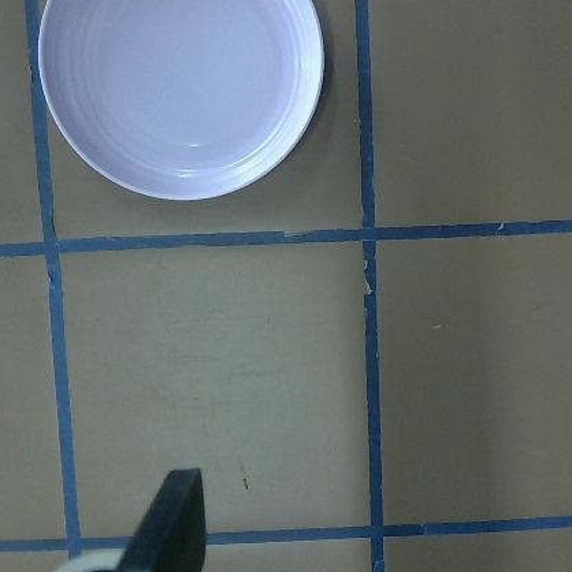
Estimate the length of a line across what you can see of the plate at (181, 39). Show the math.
Actual size: about 20.0 cm
Edges: (40, 60), (322, 60)
Apparent size = 322 - 40 = 282 px
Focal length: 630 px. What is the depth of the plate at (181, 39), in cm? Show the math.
Depth = focal length * actual size / apparent size = 630 * 20.0 / 282 = 44.7 cm
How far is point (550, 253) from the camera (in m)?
0.493
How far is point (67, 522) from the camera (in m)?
0.508
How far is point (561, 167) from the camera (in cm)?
48.6
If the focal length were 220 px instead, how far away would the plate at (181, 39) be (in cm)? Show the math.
Depth = focal length * actual size / apparent size = 220 * 20.0 / 282 = 15.6 cm
